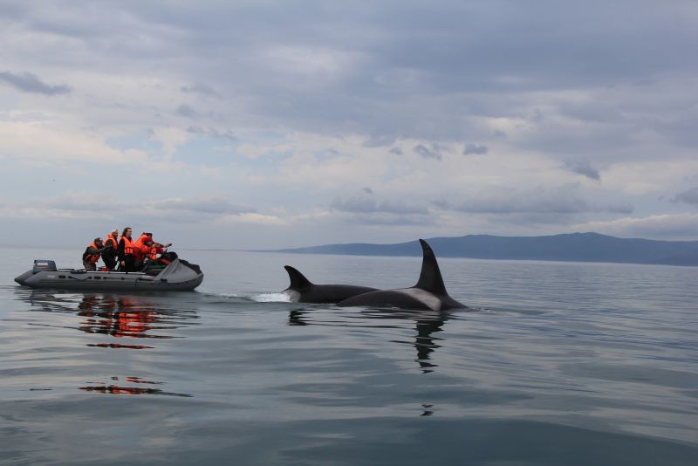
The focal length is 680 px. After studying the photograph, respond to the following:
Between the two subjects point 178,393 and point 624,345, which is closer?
point 178,393

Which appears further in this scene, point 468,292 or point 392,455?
point 468,292

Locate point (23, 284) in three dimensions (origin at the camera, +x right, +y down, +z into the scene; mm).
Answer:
(-12692, 1988, 26609)

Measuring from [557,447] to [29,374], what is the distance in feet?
20.3

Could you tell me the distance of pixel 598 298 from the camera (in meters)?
32.8

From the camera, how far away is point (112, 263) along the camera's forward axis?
27109 mm

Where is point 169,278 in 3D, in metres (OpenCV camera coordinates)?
(-6.73, 1.72, 25.66)

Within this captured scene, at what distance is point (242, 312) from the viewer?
18297mm

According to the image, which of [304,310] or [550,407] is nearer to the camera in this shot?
[550,407]

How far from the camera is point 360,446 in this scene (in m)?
5.45

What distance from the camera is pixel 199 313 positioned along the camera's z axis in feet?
58.5

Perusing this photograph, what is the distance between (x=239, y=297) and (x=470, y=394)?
1685cm

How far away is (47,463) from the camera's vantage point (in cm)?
479

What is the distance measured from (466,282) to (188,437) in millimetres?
46016

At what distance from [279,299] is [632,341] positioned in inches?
438

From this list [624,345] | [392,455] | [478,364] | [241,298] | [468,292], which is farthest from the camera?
[468,292]

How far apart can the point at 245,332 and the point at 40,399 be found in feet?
22.9

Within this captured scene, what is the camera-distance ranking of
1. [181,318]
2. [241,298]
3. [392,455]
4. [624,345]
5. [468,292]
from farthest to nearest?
[468,292], [241,298], [181,318], [624,345], [392,455]

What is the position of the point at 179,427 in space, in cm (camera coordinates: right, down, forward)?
(-145, 166, 585)

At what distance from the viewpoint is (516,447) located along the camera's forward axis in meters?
5.58

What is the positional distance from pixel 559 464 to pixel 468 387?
2.91m

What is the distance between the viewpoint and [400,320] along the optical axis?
15977 millimetres

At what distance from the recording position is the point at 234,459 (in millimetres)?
5051
